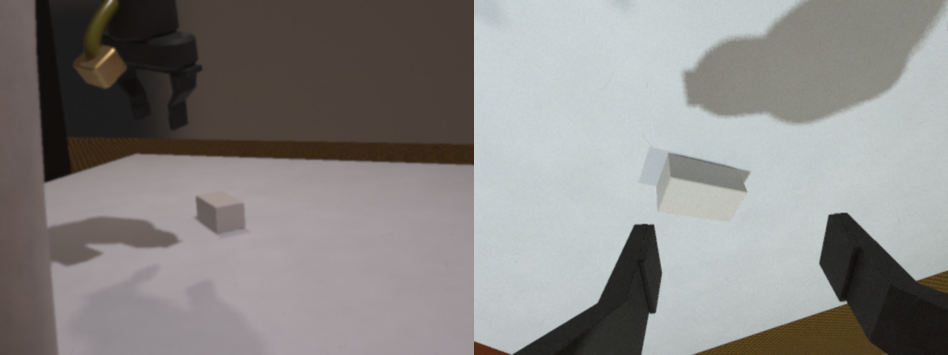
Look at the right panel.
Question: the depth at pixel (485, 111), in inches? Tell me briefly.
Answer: Pixel (485, 111) sits about 6.8 in away.

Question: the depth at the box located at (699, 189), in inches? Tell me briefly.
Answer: The box located at (699, 189) sits about 8.0 in away.

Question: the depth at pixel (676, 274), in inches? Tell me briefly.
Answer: Pixel (676, 274) sits about 12.9 in away.

